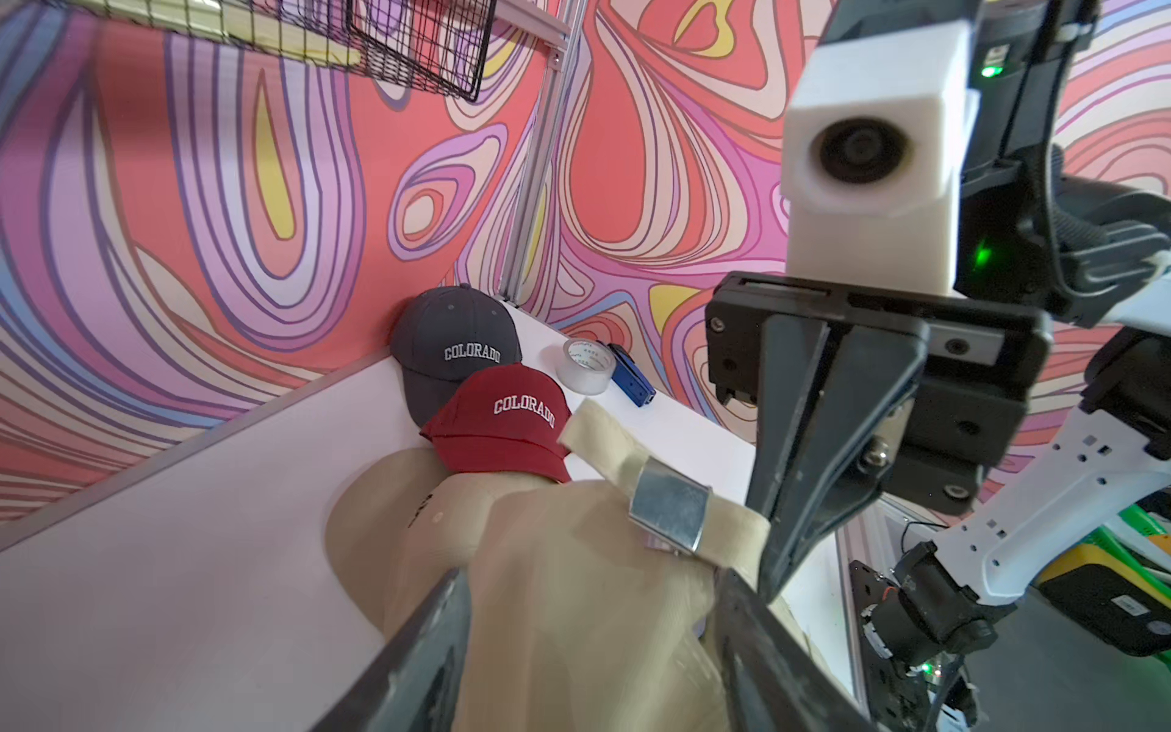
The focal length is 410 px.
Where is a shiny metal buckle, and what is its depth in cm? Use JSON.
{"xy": [669, 513], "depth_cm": 10.9}
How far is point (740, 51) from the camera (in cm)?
60.7
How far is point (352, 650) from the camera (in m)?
0.334
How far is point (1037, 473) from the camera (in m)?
0.372
